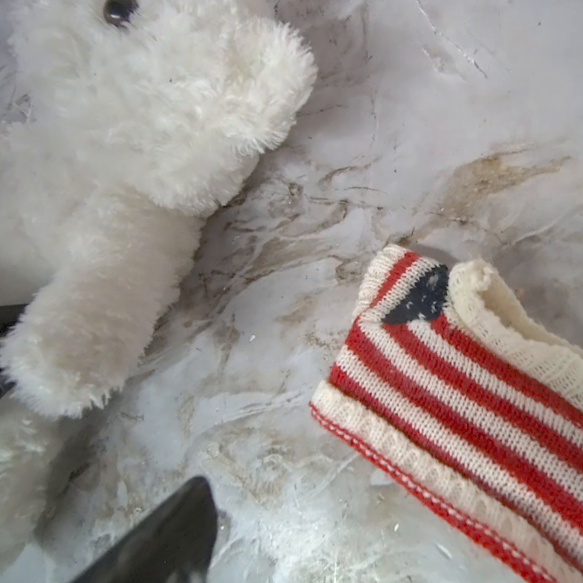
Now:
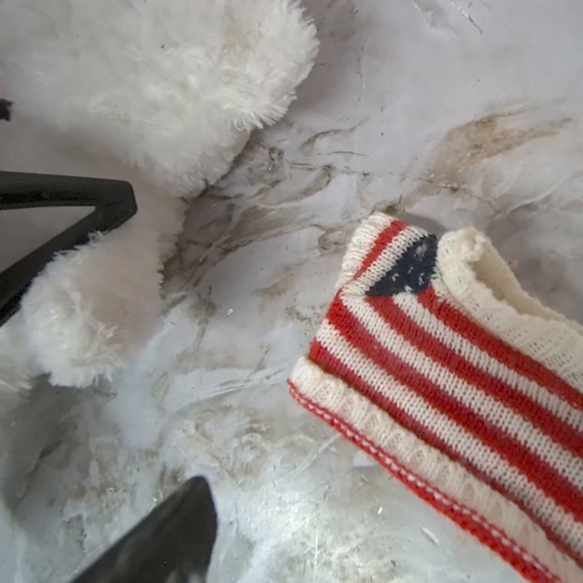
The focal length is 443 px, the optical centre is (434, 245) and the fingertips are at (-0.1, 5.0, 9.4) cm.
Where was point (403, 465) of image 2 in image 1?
[419, 483]
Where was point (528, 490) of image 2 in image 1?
[536, 505]
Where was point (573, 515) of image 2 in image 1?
[579, 529]
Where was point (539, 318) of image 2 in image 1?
[544, 343]
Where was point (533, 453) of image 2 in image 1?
[540, 470]
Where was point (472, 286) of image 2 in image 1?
[481, 314]
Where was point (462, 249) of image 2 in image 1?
[472, 280]
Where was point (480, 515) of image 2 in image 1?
[492, 529]
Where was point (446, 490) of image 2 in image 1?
[459, 505]
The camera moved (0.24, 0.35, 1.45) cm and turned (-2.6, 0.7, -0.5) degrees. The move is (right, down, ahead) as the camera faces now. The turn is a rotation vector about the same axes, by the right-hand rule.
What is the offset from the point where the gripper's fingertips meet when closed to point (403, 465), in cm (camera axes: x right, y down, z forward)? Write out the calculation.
Same point in image 1: (419, 483)
Lens distortion: small
Without the rotation = (419, 483) rotated by (2.6, -0.7, 0.5) degrees = (412, 458)
Parallax in x = 412 − 403 = 9 px, too small to triangulate
Estimated depth ≈ 15.8 cm
Right of the camera ≈ -1.1 cm
Down from the camera ≈ 7.3 cm
Offset = (right, down, depth) − fingertips = (-1.1, 7.3, 15.8) − (-0.1, 5.0, 9.4) = (-1.0, 2.3, 6.4) cm
Would closing now pinch that exact spot? no
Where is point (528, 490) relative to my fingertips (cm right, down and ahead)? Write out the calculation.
Same point in image 1: (536, 505)
Lens distortion: small, but non-square pixels can throw off triangulation
Estimated depth ≈ 15.1 cm
Right of the camera ≈ 3.2 cm
Down from the camera ≈ 7.8 cm
Offset = (right, down, depth) − fingertips = (3.2, 7.8, 15.1) − (-0.1, 5.0, 9.4) = (3.3, 2.8, 5.7) cm
Would closing now pinch that exact spot? no
